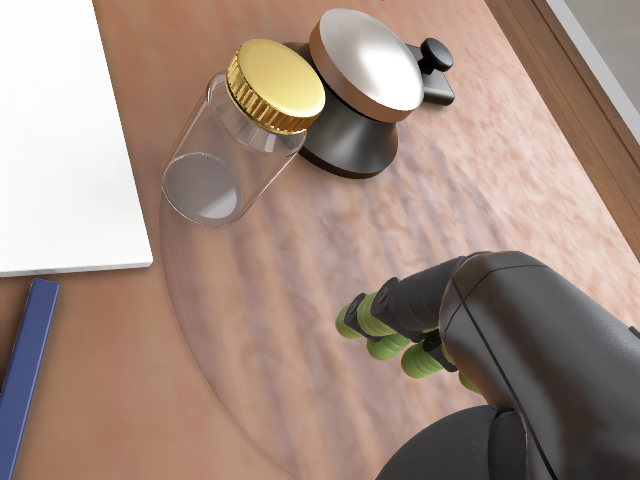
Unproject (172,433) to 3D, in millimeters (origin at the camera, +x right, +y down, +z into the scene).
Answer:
(-89, 116, 320)

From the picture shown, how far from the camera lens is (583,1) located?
13.767 feet

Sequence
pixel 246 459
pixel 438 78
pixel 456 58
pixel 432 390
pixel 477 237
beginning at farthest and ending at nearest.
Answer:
pixel 456 58
pixel 438 78
pixel 477 237
pixel 432 390
pixel 246 459

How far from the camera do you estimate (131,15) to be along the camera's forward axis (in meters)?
0.47

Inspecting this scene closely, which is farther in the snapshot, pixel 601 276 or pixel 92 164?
pixel 601 276

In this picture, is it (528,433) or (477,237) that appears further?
(477,237)

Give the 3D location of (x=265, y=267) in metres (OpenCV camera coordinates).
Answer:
(-0.043, 0.022, 0.417)

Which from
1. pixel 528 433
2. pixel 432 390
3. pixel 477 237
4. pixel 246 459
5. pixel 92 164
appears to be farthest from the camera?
pixel 477 237

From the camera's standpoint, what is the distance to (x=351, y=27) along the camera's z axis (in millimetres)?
486

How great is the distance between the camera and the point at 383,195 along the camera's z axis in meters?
0.55

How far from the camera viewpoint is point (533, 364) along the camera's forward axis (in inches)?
3.70

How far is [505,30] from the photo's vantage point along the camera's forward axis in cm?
319.3

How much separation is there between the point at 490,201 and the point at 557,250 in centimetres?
12.1

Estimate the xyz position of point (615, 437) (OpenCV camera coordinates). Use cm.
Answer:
(4.1, 2.7, 7.3)

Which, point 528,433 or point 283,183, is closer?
point 528,433

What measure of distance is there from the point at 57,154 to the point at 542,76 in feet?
10.85

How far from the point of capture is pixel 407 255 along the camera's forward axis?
519 mm

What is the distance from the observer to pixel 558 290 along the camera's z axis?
113mm

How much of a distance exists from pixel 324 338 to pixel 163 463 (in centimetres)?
15.2

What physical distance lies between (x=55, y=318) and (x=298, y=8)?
1.542 feet

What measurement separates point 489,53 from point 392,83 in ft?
1.64

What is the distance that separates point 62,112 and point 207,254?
5.57 inches

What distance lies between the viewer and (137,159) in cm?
40.1
